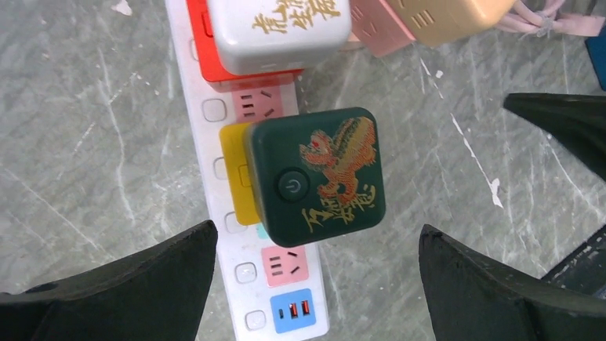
Quick one: is the gripper right or left of the white-and-red plug at [270, 34] in the frame?
(1) left (2) right

2

Imagine sliding the white-and-red plug at [270, 34] to where the white power strip at [249, 301] is: how far left/right, up/down and forward/back does it go, by the camera's axes?
(1) 42 millimetres right / 150 millimetres down / 139 millimetres forward (2) 42 millimetres left / 150 millimetres down / 139 millimetres forward (3) 42 millimetres left / 150 millimetres up / 139 millimetres forward (4) 42 millimetres right / 150 millimetres up / 139 millimetres forward

2

camera-relative depth of the green plug at [318, 175] versus the white power strip: farther or closer?
(1) farther (2) closer

2

